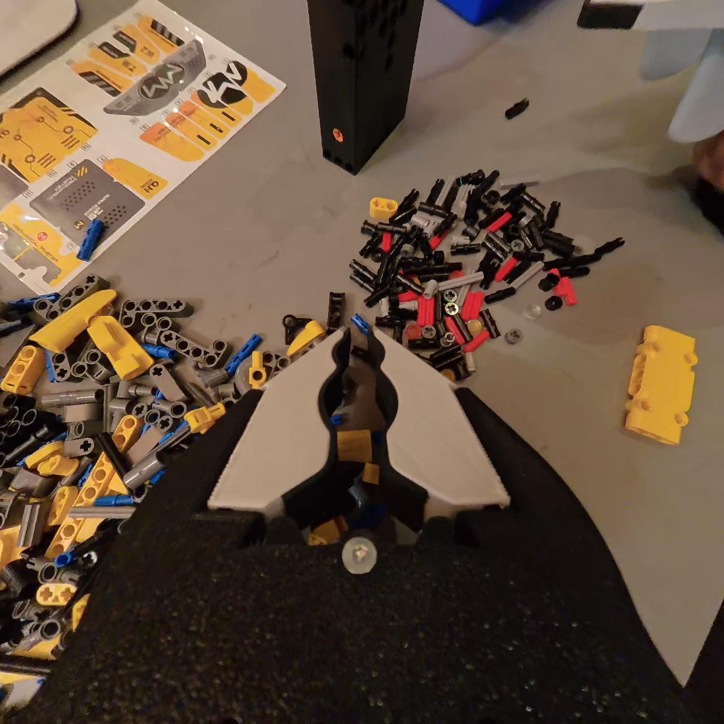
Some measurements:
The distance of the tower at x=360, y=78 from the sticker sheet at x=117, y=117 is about 16.2cm.
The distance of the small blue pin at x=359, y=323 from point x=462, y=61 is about 20.2cm.
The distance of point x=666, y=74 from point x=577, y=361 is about 13.4cm.
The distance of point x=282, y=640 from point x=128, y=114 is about 27.6cm.
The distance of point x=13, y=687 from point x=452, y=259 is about 27.2cm.
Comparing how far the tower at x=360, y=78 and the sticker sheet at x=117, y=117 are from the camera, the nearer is the tower.
